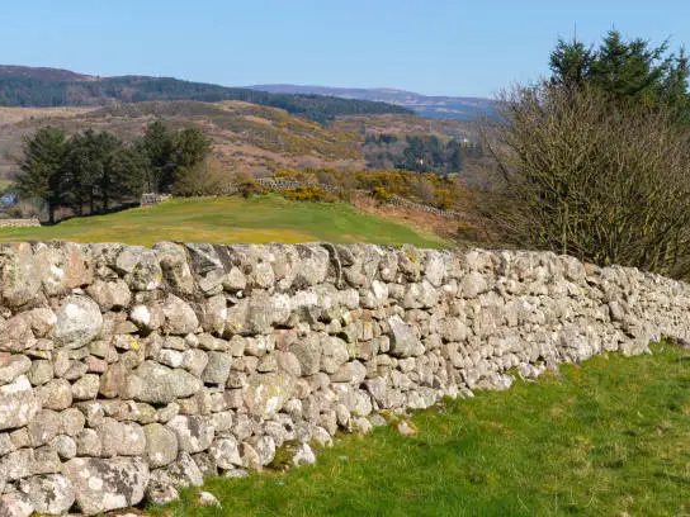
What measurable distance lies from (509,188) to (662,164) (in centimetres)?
487

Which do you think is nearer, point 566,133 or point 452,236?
point 566,133

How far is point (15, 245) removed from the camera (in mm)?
5374

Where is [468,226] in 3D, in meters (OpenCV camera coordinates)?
(5.92, -1.55, 36.03)

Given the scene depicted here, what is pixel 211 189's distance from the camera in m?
73.1

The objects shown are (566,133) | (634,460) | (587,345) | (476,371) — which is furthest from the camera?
(566,133)

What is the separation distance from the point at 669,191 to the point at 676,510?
1857cm

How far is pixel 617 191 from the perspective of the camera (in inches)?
915

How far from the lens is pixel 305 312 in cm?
820

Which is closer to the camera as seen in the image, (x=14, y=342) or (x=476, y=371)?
(x=14, y=342)

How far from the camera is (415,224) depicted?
5783 centimetres

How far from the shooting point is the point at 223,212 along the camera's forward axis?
56.8m

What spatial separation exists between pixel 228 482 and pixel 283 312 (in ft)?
6.25

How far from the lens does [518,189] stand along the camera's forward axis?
83.1 ft

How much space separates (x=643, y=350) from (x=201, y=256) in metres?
13.7

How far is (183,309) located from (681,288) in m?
19.1

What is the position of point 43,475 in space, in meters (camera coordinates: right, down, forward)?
(-2.15, 1.56, 5.30)

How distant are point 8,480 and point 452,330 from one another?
7175 mm

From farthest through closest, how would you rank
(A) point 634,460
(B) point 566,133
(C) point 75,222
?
(C) point 75,222, (B) point 566,133, (A) point 634,460

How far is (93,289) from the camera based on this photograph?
590cm

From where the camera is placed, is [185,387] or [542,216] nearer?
[185,387]

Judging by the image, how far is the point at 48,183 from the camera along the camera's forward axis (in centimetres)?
7791

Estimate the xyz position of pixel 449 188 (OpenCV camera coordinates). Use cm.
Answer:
(972, -654, 6981)
